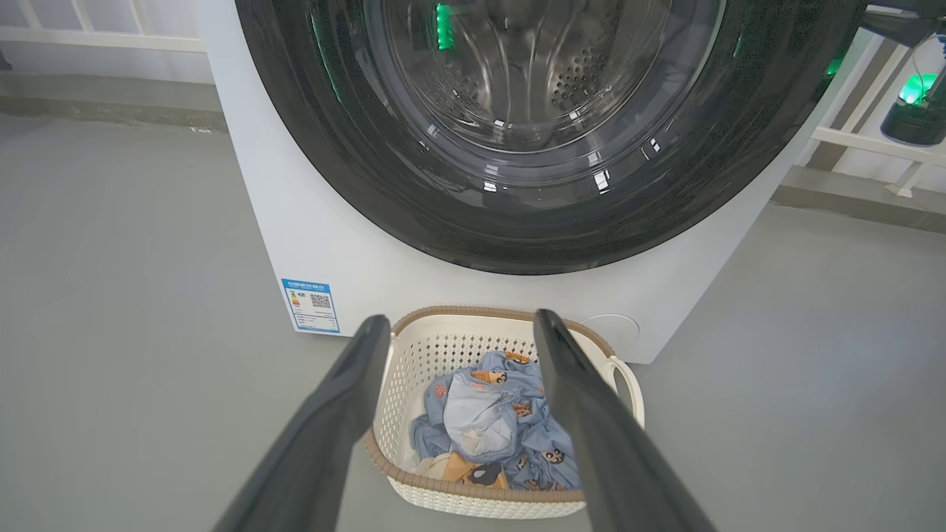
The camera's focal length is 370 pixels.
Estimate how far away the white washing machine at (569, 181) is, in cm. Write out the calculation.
Physical span ≈ 55.9 cm
Edges: (245, 181), (779, 181)
Span in pixels = 779 - 245 = 534 px
Distance from the camera = focal length * physical span / span in pixels = 370 * 55.9 / 534 = 38.7 cm
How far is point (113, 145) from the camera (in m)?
0.97
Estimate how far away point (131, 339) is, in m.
0.53
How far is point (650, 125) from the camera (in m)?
0.35
